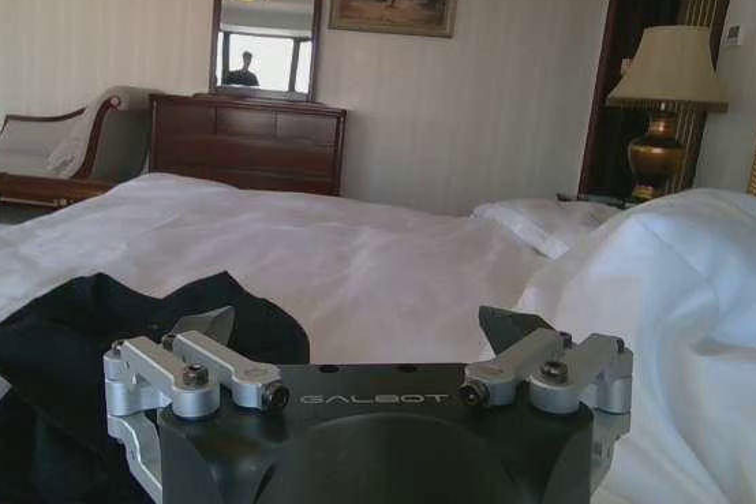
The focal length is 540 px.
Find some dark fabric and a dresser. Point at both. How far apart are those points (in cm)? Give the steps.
Dark fabric: at (42, 454), depth: about 36.4 cm
Dresser: at (242, 142), depth: about 307.8 cm
Gap across the image: about 55.4 cm
Depth gap = 307.8 - 36.4 = 271.4 cm
Distance = sqrt(gap across the image^2 + depth gap^2) = sqrt(55.4^2 + 271.4^2) = 277.0 cm
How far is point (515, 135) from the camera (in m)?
3.445
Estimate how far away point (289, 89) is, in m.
3.457
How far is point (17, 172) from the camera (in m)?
2.955
